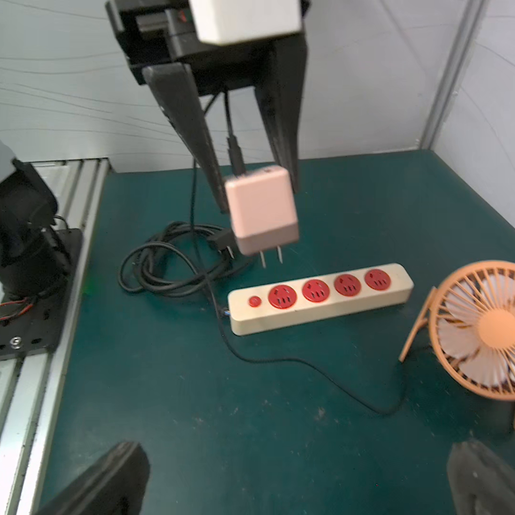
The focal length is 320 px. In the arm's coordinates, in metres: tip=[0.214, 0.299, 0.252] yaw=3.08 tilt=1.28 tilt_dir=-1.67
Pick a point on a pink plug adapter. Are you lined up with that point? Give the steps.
Pink plug adapter: pixel (258, 193)
Spot straight below the gripper: below the picture
Gap right in the picture ≈ -0.021 m
Gap up in the picture ≈ 0.135 m
Picture right, in the arm's axes = (cos(yaw), sin(yaw)) = (cos(3.08), sin(3.08)) = (-0.998, 0.062)
Picture up, in the arm's axes = (-sin(yaw), cos(yaw)) = (-0.062, -0.998)
Move = gap right × picture right + gap up × picture up = -0.021 × (-0.998, 0.062) + 0.135 × (-0.062, -0.998) = (0.013, -0.136) m
New position = tip + move = (0.214, 0.299) + (0.013, -0.136) = (0.227, 0.163) m
Length of the move = √(0.013² + (-0.136)²) = 0.137 m
Lined up (within 0.02 m)? 0.137 ≥ 0.02, so no
